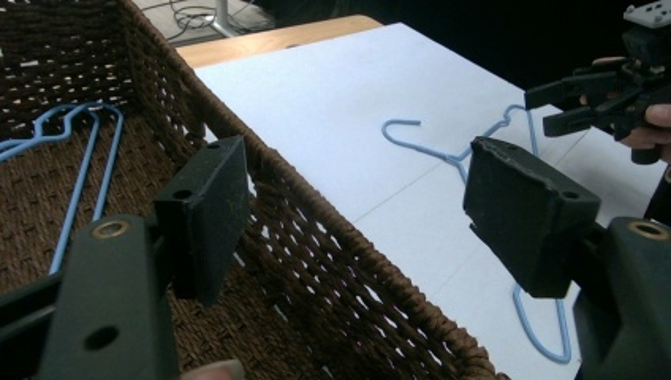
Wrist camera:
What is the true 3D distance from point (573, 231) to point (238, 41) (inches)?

about 22.7 in

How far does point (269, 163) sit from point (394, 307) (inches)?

about 3.9 in

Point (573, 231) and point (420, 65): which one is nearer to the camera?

point (573, 231)

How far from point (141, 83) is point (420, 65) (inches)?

about 16.8 in

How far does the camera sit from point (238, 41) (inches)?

about 21.8 in

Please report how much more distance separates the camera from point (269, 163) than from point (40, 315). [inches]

about 5.0 in

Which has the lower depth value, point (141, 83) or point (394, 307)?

point (394, 307)

